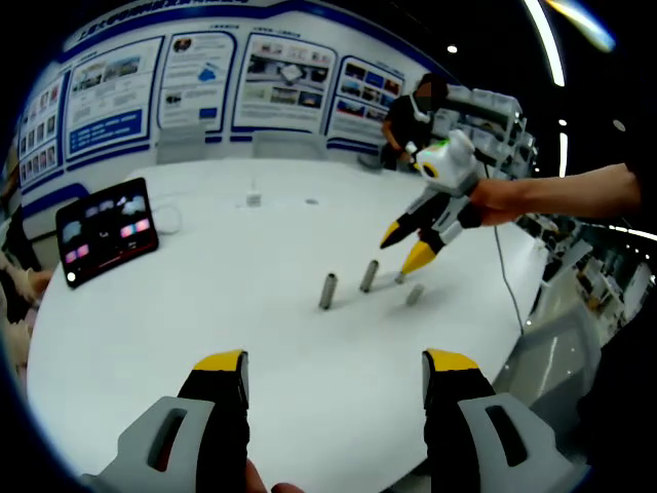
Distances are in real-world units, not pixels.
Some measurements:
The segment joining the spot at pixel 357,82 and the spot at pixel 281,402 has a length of 269.4 cm.
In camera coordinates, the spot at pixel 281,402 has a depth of 17.6 cm.
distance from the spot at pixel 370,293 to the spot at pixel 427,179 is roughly 19.6 cm
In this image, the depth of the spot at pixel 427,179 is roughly 27.8 cm.
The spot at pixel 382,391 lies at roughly 20.4 cm from the camera.
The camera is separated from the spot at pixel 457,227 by 23.8 cm.
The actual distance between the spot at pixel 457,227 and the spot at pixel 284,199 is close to 46.3 cm.
